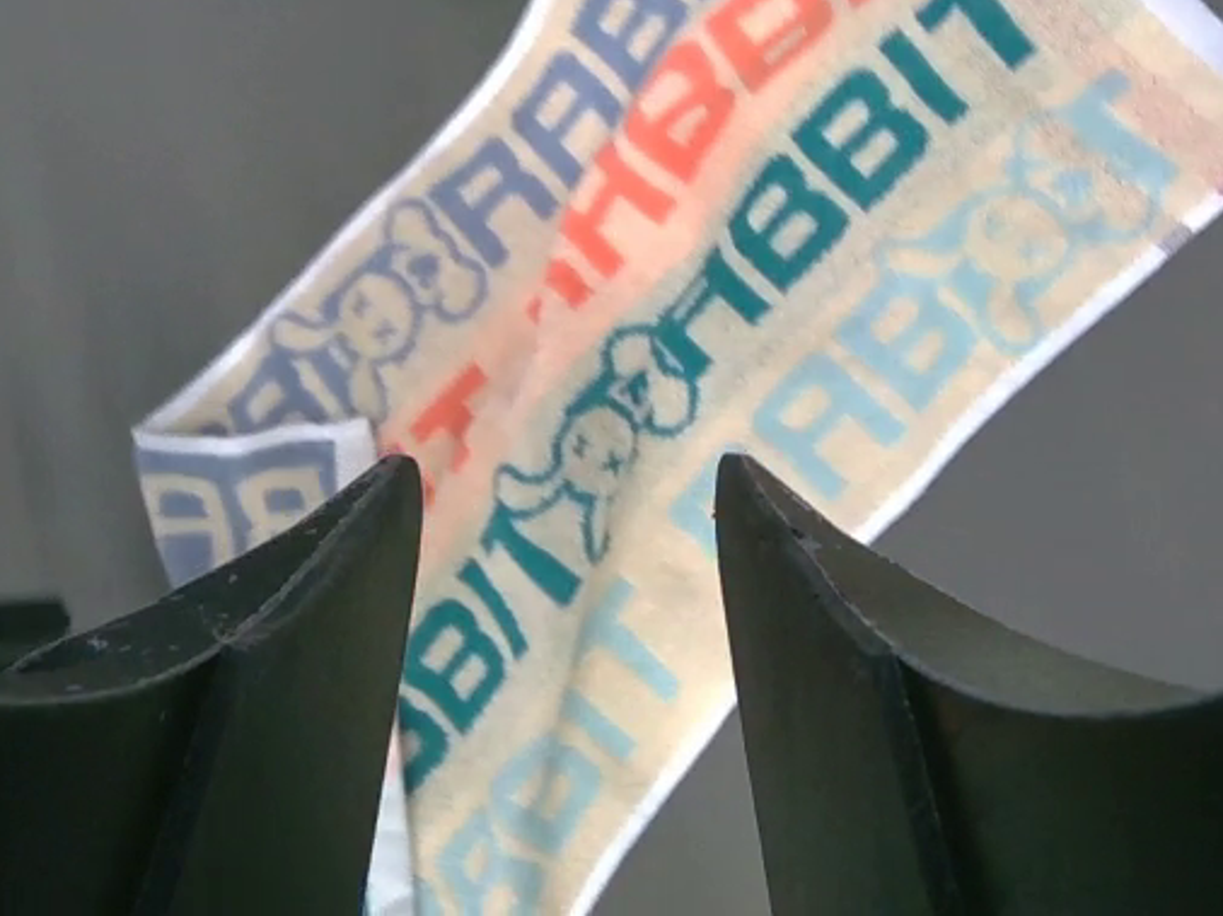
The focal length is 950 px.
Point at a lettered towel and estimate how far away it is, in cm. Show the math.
Location: (856, 105)
Endpoints: (475, 97), (908, 501)
Size in pixels = sqrt((908 - 475)^2 + (501 - 97)^2) = 592 px
True size ≈ 21.5 cm
Distance from the camera = focal length * true size / size in pixels = 950 * 21.5 / 592 = 34.5 cm
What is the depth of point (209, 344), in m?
0.377
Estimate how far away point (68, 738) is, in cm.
4.5
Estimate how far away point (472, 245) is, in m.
0.358
